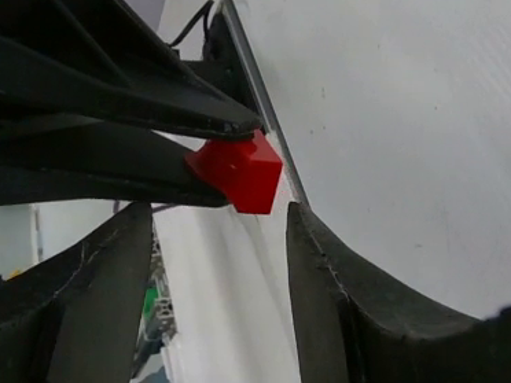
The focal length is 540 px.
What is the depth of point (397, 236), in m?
0.390
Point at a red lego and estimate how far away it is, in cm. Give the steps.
Pixel: (247, 168)
Edge pixels: (216, 140), (274, 198)
Size in pixels = √((274 - 216)² + (198 - 140)²) = 82 px
True size ≈ 2.2 cm
Distance from the camera = focal length × true size / size in pixels = 540 × 2.2 / 82 = 14.5 cm
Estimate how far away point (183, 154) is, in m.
0.151
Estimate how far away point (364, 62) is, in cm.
42.0
